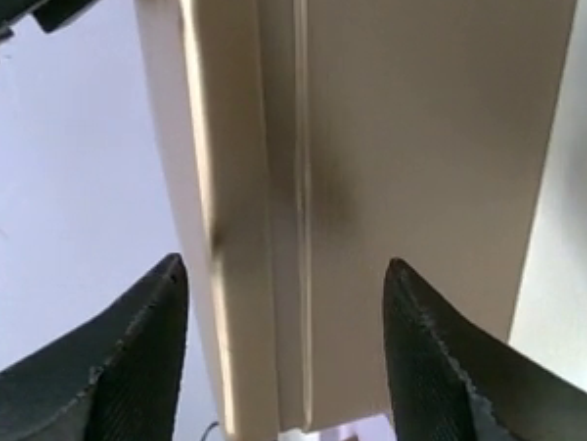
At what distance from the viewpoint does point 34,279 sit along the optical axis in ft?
2.61

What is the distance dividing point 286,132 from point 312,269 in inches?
1.38

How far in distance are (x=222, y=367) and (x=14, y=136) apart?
2.003ft

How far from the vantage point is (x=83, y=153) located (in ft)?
2.45

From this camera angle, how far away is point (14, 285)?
0.79 metres

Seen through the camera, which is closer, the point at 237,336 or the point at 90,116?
the point at 237,336

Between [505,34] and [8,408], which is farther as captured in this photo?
[505,34]

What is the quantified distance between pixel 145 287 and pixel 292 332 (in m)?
0.05

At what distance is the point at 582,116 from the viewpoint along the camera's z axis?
0.469 feet

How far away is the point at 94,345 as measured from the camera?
0.326 feet

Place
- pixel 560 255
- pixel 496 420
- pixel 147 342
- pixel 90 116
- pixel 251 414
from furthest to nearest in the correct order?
pixel 90 116, pixel 251 414, pixel 560 255, pixel 147 342, pixel 496 420

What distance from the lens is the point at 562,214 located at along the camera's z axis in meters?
0.16

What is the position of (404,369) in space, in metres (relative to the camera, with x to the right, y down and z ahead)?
(0.017, 0.023, 0.119)

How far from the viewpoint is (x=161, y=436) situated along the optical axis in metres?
0.12

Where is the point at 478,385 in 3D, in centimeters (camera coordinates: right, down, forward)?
(2.1, 1.8, 8.7)

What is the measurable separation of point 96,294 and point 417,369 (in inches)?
29.74

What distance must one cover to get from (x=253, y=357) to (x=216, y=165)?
54mm

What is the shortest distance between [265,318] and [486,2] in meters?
0.08

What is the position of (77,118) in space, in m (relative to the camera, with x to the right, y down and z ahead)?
(-0.206, -0.097, 0.727)

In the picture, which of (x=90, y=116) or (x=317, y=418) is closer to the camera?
(x=317, y=418)

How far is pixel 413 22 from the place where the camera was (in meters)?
0.13

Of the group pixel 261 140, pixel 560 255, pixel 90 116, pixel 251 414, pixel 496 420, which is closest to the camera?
pixel 496 420

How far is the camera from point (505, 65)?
0.14 m
